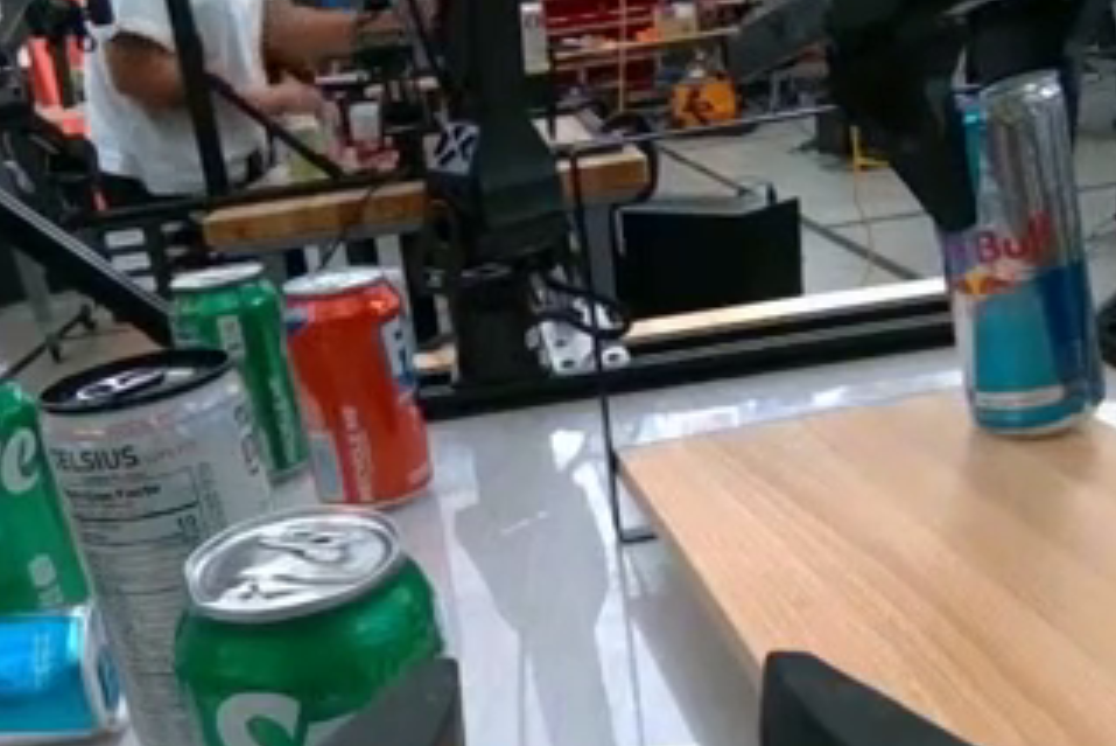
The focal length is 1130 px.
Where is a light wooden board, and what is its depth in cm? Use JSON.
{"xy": [1037, 583], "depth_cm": 36.0}
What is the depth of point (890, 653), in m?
0.33
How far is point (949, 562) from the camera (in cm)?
38.0
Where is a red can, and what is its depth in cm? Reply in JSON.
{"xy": [351, 351], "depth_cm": 59.1}
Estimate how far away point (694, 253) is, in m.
2.95
